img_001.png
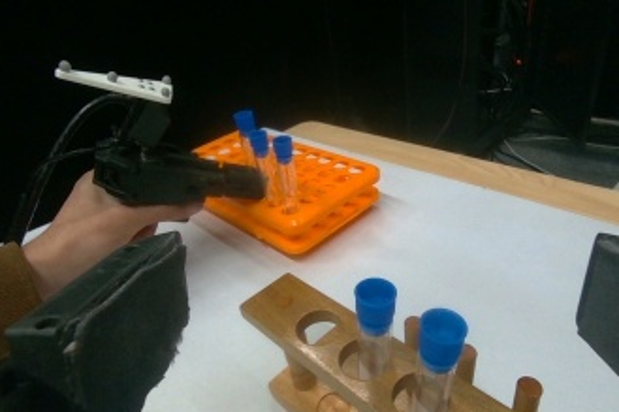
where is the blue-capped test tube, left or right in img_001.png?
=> right
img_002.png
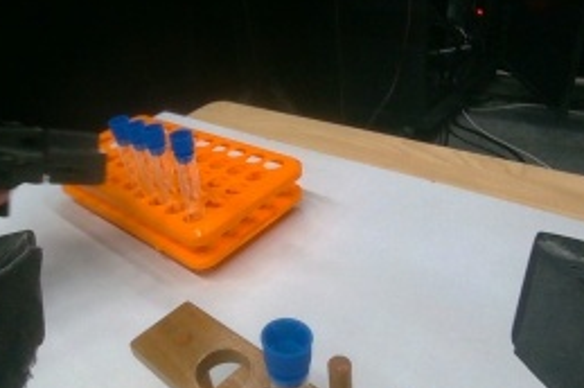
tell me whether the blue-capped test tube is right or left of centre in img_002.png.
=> left
